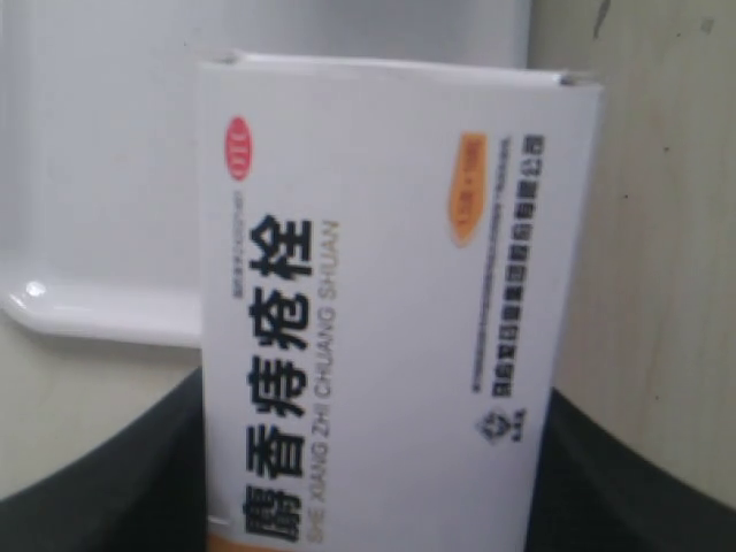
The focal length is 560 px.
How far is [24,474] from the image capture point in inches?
9.46

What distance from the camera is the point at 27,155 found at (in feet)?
0.733

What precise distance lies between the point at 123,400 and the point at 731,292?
227mm

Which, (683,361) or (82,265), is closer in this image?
(683,361)

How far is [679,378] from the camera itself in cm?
19.4

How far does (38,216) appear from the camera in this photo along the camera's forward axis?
226 mm

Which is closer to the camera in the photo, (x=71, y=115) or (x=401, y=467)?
(x=401, y=467)

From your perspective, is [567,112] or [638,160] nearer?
[567,112]

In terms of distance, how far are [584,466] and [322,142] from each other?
0.057m

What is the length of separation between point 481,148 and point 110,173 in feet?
0.602

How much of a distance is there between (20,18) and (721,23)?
9.80 inches

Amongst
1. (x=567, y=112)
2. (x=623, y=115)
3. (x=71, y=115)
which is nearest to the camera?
(x=567, y=112)

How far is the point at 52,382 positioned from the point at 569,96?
234 mm

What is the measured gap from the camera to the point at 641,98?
0.188 metres

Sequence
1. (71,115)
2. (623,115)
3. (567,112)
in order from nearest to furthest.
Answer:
(567,112)
(623,115)
(71,115)

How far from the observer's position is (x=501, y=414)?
0.088 m

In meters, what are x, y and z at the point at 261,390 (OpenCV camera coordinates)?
(-0.016, 0.022, 0.089)

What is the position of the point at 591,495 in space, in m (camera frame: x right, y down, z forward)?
(0.029, 0.031, 0.073)

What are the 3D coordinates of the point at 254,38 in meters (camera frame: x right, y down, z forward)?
(-0.041, -0.078, 0.209)

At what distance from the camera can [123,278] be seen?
0.224 metres

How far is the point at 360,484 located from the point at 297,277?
36 mm

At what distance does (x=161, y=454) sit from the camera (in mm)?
79

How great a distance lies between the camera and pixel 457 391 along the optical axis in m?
0.087
